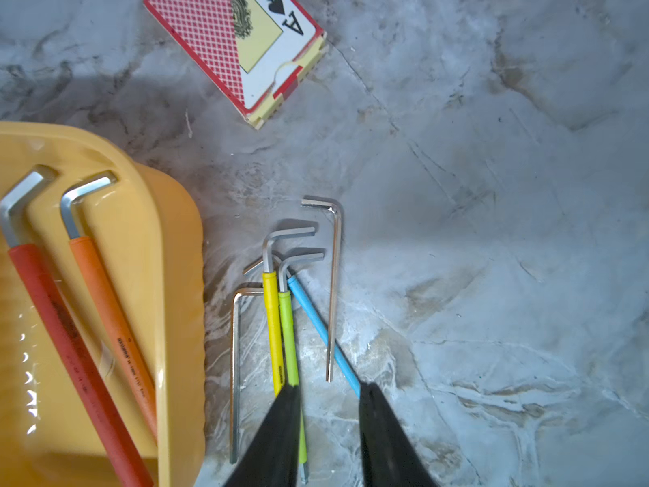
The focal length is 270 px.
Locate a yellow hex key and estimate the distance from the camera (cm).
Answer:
[273,328], 18.6 cm

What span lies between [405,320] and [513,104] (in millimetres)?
152

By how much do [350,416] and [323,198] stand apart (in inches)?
5.95

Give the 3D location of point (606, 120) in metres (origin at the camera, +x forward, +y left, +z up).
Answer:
(0.172, -0.183, 0.075)

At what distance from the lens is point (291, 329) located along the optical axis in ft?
0.62

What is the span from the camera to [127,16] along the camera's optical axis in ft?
0.60

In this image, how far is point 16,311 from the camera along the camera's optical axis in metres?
0.20

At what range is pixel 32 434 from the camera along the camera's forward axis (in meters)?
0.21

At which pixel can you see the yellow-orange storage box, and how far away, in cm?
[166,253], 13.6 cm

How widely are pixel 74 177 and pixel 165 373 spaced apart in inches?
5.95

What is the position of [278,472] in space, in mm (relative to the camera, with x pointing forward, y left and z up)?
(65, 11, -51)

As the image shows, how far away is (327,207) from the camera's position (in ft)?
0.61

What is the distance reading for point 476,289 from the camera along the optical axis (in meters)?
0.19

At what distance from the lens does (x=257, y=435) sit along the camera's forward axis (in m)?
0.07

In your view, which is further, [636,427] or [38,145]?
[636,427]

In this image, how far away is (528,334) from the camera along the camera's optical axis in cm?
18.8

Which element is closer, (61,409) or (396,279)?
(396,279)

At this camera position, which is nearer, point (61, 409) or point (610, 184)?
point (610, 184)

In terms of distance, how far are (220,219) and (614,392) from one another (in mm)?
303
